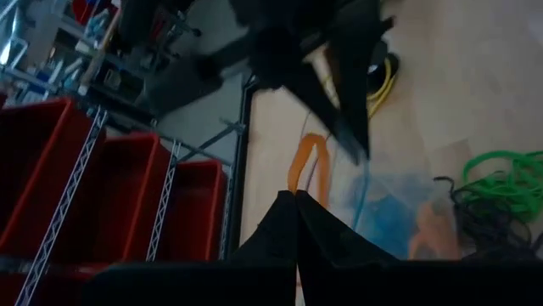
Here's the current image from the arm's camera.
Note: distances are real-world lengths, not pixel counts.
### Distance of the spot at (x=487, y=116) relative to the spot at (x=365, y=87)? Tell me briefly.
Roughly 22.6cm in a straight line.

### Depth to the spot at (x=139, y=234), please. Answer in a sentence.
I'd say 101.5cm.

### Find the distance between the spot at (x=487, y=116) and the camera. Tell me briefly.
Depth: 28.8cm.

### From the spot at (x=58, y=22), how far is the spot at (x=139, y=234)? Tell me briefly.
approx 389.3cm

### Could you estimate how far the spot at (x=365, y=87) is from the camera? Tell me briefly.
About 14.8cm from the camera.

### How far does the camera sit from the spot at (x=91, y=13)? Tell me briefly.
Close to 383.1cm.

